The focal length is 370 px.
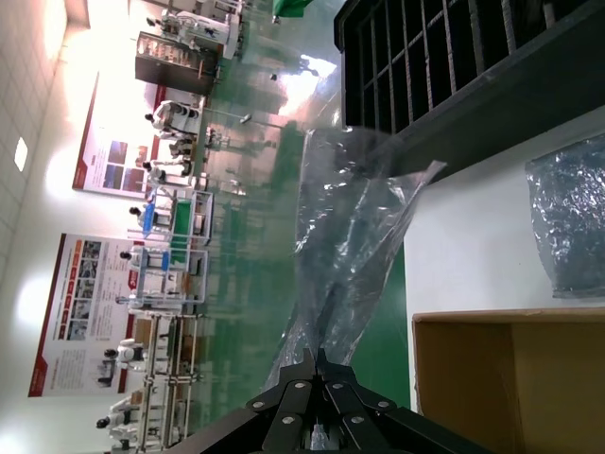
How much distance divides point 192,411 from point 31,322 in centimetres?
313.5

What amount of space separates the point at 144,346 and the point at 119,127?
4.099 metres

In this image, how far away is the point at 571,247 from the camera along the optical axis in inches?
15.66

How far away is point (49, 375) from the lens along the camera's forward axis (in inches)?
245.76

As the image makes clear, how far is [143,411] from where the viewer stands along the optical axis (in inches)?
226.38

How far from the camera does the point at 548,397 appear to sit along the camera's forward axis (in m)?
0.413

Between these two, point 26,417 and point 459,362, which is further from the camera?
point 26,417

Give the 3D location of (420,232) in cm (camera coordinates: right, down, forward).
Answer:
(20.9, 1.2, 64.4)

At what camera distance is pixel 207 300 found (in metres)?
6.364

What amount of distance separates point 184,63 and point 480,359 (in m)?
7.477

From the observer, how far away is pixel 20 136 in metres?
5.998

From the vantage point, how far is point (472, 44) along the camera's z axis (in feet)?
1.540

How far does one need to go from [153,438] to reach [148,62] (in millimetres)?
6489

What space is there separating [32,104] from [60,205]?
5.781 ft

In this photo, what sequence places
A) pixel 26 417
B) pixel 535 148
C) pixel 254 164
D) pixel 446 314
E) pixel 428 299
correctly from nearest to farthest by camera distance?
pixel 446 314, pixel 535 148, pixel 428 299, pixel 254 164, pixel 26 417

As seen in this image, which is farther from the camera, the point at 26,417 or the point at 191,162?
the point at 26,417

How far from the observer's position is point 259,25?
17.327 ft

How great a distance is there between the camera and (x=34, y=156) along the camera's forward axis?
6.573m

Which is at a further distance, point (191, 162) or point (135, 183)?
point (135, 183)

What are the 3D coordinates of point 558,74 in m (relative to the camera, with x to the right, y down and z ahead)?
(0.254, -0.148, 0.360)

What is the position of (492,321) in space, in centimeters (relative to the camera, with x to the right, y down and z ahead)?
(20.0, 10.0, 38.5)

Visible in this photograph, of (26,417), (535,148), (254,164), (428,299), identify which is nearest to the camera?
(535,148)

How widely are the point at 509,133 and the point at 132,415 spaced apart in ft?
23.690
